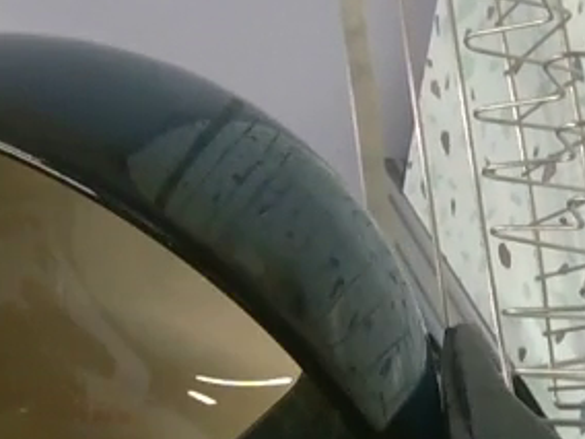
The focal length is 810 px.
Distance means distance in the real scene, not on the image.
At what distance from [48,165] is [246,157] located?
0.021 metres

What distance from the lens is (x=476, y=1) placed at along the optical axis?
1.761ft

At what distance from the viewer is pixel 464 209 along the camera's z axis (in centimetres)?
57.3

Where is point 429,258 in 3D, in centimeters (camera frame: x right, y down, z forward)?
(10.9, 3.1, 63.6)

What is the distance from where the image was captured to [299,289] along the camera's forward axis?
88 mm

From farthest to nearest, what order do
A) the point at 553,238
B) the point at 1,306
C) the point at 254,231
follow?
the point at 553,238, the point at 1,306, the point at 254,231

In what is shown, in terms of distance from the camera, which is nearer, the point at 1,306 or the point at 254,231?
the point at 254,231

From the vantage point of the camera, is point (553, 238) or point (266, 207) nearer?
point (266, 207)

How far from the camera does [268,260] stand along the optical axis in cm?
8.7

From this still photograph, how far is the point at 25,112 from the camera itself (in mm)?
90

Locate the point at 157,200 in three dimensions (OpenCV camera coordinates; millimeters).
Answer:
(-13, -2, 84)

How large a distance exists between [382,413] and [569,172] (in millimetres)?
377

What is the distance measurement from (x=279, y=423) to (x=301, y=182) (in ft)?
0.093

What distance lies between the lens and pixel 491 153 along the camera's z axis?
529mm

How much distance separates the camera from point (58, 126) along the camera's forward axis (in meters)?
0.088

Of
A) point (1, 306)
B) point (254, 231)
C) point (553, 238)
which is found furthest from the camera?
point (553, 238)

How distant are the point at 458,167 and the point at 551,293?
145 millimetres

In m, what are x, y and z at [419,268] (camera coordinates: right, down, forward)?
(0.105, 0.041, 0.660)

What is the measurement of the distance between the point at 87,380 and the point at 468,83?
0.447m

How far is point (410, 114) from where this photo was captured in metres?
0.687

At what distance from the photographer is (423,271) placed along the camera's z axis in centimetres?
65.3
